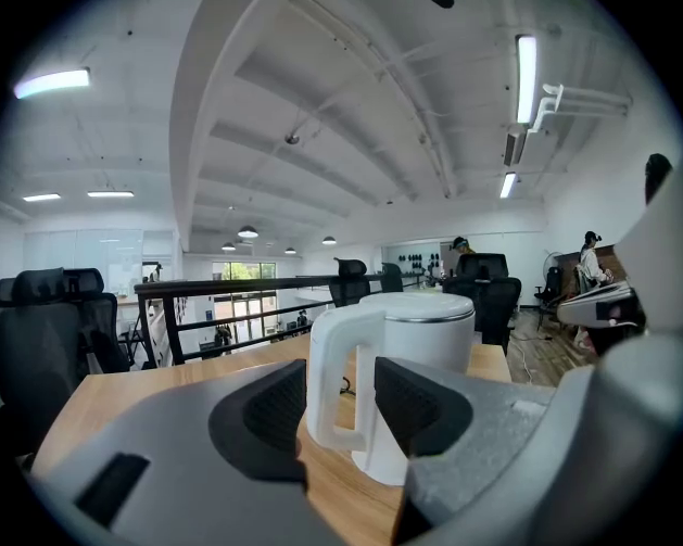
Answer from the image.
> Pick the nearer of the surface at (491,239) and the point at (336,377).
point at (336,377)
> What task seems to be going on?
Grasping a white mug by its handle.
> please estimate depth for the surface at (312,131)
I need it in metres. Leave out the unit.
2.4
> What is the depth value of the surface at (262,359) (metres)? Leave out the unit.
0.5
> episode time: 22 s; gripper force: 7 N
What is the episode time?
22 s
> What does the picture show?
A wide-angle view of a gripper at a white lidded mug on a wooden table in an office-like space.
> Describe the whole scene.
A gripper with dark textured pads is around the handle of a white mug with a lid on a wooden table. Behind it is a bright, white-walled workspace with black office chairs, a dark railing and ceiling lights. A few people are in the background on the right.
> Could you estimate how far the surface at (244,233) is from the camera (metres)? Leave out the unit.
3.8
